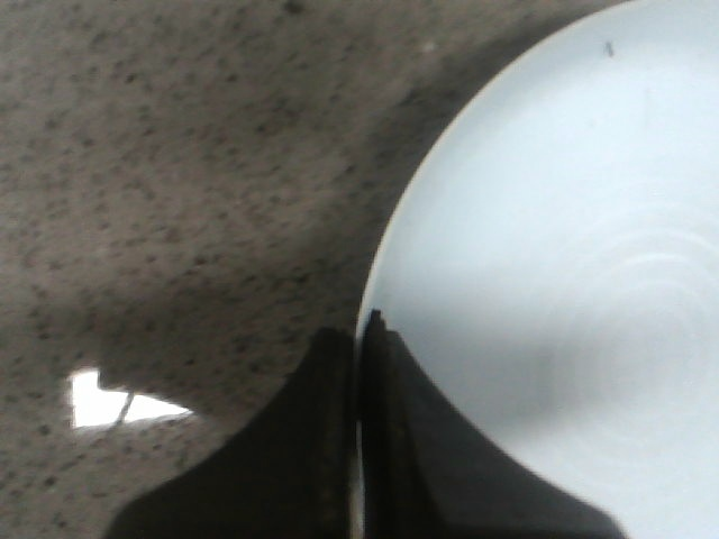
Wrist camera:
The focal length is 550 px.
The spot at pixel (594, 66) has a depth from the camera of 5.9 inches.
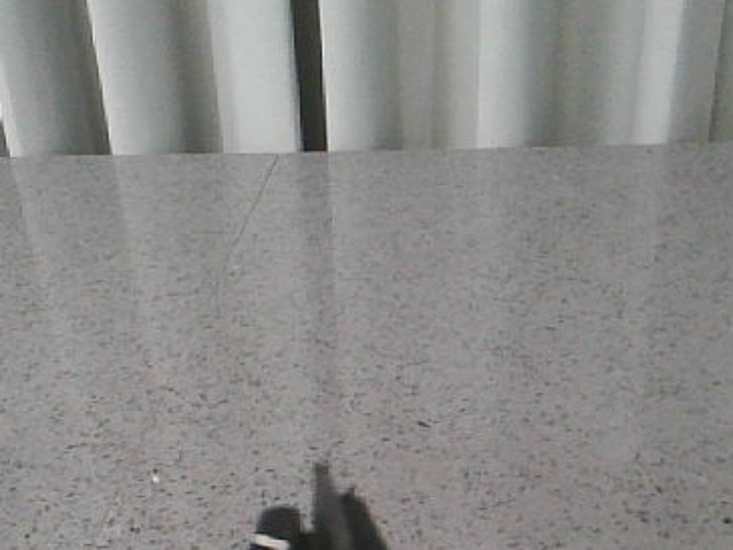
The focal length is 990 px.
The spot at pixel (47, 109) has a depth from the camera of 31.1 inches.
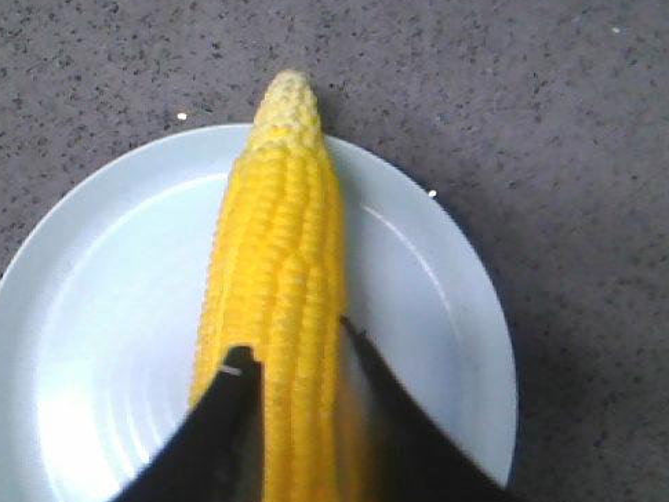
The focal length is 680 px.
The spot at pixel (415, 468) has a depth from the camera of 3.1 inches.
